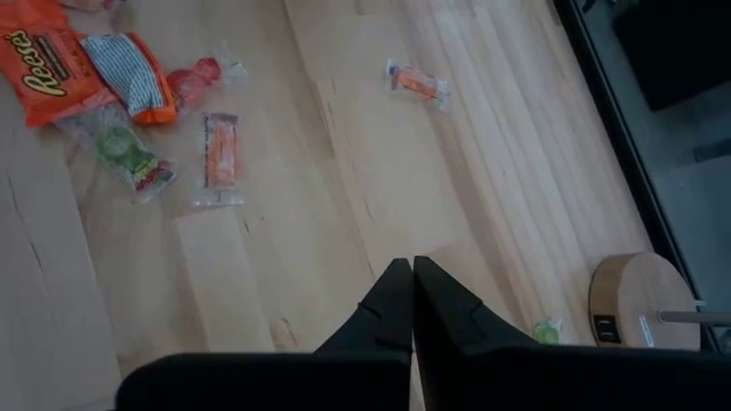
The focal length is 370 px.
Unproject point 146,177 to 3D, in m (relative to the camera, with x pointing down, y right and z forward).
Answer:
(-0.020, -0.153, 0.256)

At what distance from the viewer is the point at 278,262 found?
0.28 meters

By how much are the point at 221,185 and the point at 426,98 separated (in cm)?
21.8

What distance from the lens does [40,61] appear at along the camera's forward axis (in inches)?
9.32

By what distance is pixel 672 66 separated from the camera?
1.98 metres

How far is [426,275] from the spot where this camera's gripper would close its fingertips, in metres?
0.02

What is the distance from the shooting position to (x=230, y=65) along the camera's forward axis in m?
0.30

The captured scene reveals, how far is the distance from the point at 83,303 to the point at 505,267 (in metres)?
0.34

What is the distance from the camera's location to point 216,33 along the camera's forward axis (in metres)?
0.30

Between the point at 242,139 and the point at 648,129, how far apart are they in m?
2.45

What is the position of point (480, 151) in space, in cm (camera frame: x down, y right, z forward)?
(-5.9, 11.9, 39.2)

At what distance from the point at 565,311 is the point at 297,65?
0.36 meters

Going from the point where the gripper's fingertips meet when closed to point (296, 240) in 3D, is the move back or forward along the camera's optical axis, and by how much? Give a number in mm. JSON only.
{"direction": "forward", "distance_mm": 183}

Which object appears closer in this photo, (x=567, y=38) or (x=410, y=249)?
(x=410, y=249)

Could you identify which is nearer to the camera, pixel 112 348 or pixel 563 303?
pixel 112 348

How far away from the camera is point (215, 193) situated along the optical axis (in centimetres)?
27.5

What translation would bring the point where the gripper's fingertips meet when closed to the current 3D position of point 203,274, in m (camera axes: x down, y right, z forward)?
(0.029, -0.126, 0.151)

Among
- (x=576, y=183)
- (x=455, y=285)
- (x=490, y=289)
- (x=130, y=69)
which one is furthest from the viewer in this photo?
(x=576, y=183)

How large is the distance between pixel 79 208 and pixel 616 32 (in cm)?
272.7

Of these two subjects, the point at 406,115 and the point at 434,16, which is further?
the point at 434,16

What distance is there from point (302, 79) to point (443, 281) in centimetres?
28.3

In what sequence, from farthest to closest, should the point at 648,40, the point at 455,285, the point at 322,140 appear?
the point at 648,40, the point at 322,140, the point at 455,285

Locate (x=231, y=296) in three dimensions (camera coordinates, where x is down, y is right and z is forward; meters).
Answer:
(0.064, -0.097, 0.264)

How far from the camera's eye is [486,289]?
13.93 inches

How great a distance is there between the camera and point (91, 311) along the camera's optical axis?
0.755 ft

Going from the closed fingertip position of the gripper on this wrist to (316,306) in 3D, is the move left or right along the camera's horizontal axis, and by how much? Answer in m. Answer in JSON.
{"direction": "left", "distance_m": 0.050}

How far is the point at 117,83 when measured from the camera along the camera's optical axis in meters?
0.25
